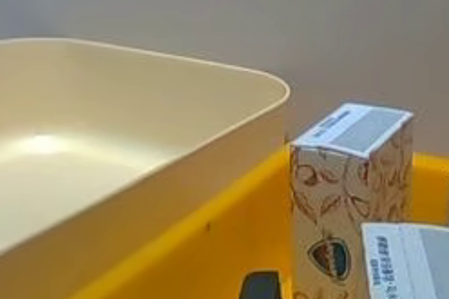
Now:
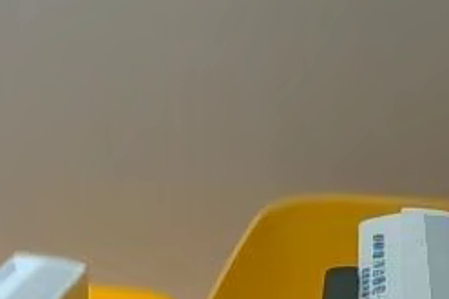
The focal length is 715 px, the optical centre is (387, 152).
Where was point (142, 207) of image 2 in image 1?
out of view
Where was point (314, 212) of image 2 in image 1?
out of view
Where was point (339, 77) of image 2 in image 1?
out of view
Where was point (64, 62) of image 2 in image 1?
out of view
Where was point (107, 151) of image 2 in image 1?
out of view
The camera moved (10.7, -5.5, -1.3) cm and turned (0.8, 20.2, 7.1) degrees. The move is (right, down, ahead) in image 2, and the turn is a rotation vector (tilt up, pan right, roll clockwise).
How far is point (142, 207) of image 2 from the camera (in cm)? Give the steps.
Match in image 1: out of view, so can't triangulate
Depth ≈ 42.3 cm
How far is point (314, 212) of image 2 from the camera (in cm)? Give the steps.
Match in image 1: out of view, so can't triangulate
Depth ≈ 38.1 cm
